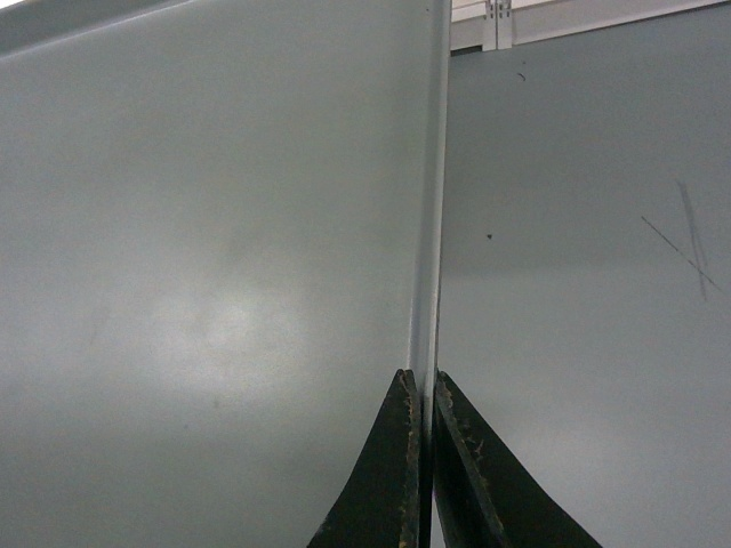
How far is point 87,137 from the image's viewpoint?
0.18m

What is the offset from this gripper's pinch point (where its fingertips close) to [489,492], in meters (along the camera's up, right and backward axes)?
(-0.008, 0.008, 0.036)

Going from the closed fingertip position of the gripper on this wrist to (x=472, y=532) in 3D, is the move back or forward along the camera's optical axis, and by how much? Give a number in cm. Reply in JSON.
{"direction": "back", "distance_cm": 3.5}

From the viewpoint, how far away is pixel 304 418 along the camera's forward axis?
0.11 m

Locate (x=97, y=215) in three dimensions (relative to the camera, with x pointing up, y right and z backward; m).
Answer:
(0.023, -0.097, -0.160)

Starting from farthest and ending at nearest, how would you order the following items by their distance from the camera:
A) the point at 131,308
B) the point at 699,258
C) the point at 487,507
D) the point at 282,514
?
the point at 699,258, the point at 131,308, the point at 282,514, the point at 487,507

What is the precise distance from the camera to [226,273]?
13.3 cm

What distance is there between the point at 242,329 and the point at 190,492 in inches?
1.66

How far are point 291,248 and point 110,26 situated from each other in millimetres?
160

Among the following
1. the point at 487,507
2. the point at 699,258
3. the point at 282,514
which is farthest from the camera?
the point at 699,258

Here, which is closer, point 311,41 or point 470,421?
point 470,421

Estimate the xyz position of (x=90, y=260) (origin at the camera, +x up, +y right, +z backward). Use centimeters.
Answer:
(0.7, -9.5, -15.3)

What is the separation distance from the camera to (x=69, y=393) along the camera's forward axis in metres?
0.14

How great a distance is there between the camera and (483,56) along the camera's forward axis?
4.435 feet

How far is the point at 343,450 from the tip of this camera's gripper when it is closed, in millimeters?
23

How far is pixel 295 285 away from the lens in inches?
4.88

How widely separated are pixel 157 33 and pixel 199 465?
17.4 cm

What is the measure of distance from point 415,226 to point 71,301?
11.6 cm

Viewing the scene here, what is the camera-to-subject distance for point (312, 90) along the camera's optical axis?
0.496 feet

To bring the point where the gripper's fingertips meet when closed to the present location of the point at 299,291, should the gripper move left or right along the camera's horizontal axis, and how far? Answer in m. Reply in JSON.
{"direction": "left", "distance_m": 0.029}

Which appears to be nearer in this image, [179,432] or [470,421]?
[470,421]

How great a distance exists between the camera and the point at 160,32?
18.9 cm

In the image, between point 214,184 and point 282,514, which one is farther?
point 214,184

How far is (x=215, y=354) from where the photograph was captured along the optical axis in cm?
12.4

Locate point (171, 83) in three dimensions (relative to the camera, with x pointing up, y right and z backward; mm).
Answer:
(76, -77, -175)

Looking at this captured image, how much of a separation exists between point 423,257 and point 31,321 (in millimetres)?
135
